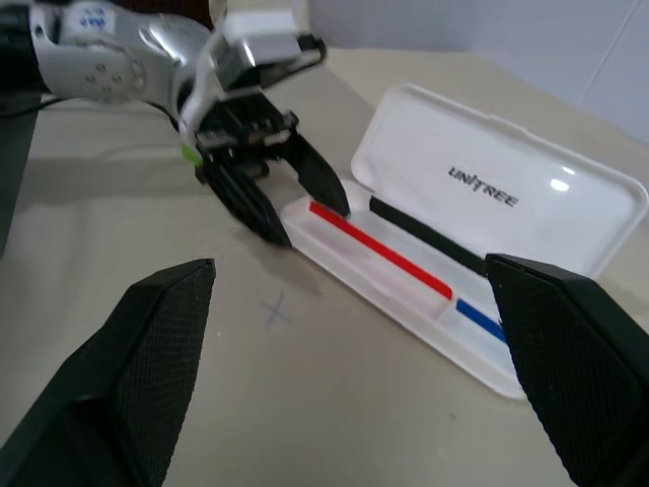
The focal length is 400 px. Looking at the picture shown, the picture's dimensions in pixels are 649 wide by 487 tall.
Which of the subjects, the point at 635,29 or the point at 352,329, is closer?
the point at 352,329

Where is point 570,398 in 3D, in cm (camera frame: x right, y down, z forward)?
(4.4, 2.7, 6.9)

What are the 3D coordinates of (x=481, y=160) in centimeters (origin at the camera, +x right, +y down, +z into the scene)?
(12.3, -6.3, 30.1)

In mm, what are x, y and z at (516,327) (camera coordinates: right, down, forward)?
(44, 19, 87)

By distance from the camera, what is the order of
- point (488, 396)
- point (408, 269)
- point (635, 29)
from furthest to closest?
1. point (635, 29)
2. point (408, 269)
3. point (488, 396)

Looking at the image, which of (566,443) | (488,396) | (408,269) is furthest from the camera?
(408,269)

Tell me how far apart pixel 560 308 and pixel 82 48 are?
1.016 feet

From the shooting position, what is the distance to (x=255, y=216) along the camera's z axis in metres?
0.279

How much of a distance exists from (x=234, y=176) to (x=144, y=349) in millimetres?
233

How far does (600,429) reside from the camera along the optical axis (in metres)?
0.062

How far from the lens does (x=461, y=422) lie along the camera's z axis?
210 mm

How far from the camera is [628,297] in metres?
0.305

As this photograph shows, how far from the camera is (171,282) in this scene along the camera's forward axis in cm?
7.7

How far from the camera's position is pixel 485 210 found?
11.90 inches

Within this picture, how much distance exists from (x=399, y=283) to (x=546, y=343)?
206 millimetres

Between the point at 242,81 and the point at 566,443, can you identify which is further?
the point at 242,81

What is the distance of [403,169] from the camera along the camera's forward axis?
1.083 feet

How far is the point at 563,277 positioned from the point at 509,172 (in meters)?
0.243

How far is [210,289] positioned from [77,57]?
252mm

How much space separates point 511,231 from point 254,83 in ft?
0.690

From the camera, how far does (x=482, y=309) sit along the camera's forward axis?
0.271 m

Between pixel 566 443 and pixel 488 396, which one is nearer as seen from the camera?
pixel 566 443

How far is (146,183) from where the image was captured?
0.332 meters
